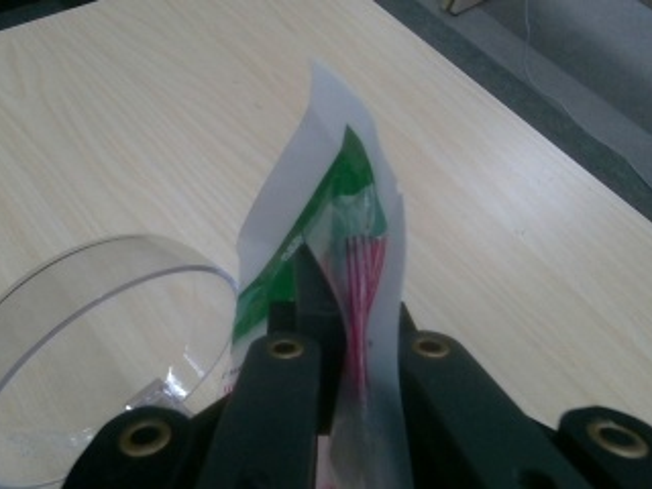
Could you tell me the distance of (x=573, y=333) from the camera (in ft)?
1.08

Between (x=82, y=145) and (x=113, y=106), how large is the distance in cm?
4.4

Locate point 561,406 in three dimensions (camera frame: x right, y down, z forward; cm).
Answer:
(15.3, 10.6, 30.2)

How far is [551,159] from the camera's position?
41.1cm

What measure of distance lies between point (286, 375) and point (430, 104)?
39.3 cm

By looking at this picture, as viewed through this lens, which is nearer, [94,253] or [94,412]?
[94,253]

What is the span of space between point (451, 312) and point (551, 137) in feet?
3.88

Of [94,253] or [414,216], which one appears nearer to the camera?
[94,253]

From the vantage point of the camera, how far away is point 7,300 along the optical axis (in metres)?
0.09

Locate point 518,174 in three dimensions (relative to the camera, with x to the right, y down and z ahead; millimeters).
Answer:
(164, -60, 395)

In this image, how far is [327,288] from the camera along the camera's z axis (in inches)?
3.46

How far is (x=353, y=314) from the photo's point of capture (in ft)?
0.26

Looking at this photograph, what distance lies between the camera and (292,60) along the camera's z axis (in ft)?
1.33

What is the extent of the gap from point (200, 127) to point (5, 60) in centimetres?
17.2

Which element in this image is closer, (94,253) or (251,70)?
(94,253)

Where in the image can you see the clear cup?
(92, 347)

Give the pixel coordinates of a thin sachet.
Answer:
(347, 235)

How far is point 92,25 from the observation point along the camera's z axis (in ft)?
1.24

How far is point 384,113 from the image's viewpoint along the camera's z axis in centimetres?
39.7
